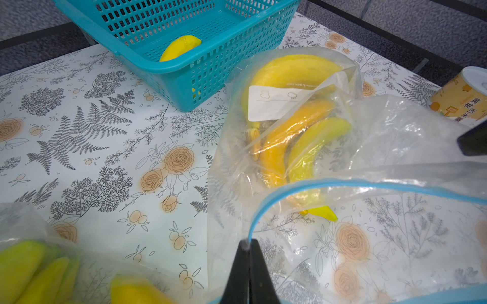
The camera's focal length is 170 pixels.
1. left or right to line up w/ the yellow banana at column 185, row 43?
Left
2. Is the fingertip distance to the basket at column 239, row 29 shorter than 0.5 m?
Yep
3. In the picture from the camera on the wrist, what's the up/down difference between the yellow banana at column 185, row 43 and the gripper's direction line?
0.110 m up
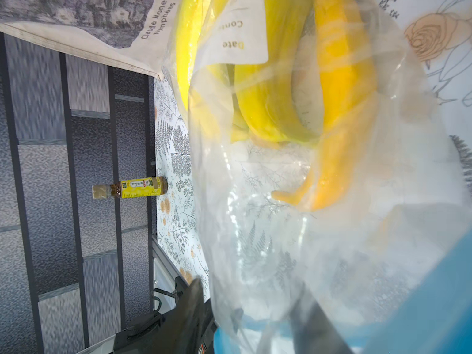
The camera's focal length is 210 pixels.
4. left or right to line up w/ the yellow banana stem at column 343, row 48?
Right
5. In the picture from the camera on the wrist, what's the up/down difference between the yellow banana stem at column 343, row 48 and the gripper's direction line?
0.095 m up
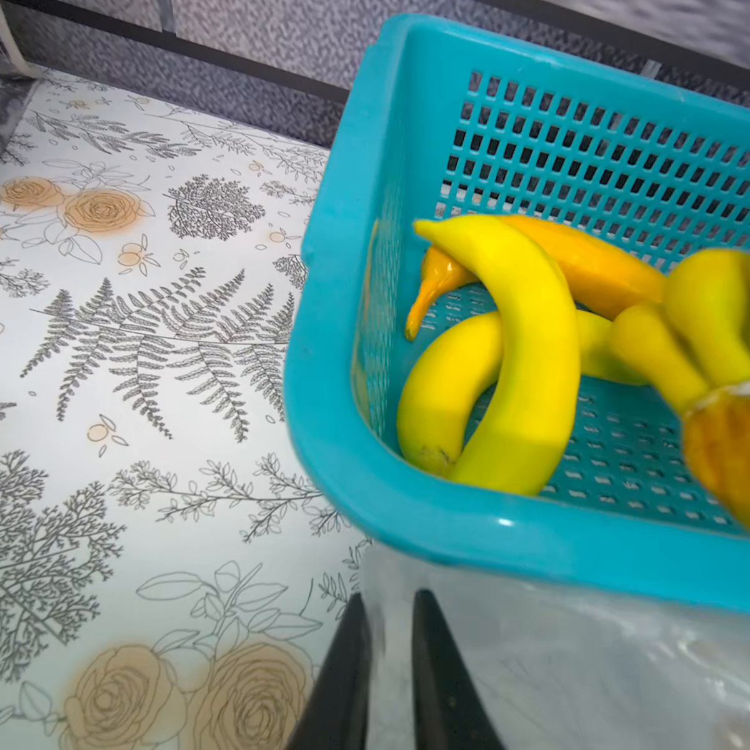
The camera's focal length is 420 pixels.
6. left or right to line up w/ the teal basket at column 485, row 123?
Right
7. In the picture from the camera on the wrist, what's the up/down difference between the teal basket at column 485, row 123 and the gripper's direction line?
0.098 m up
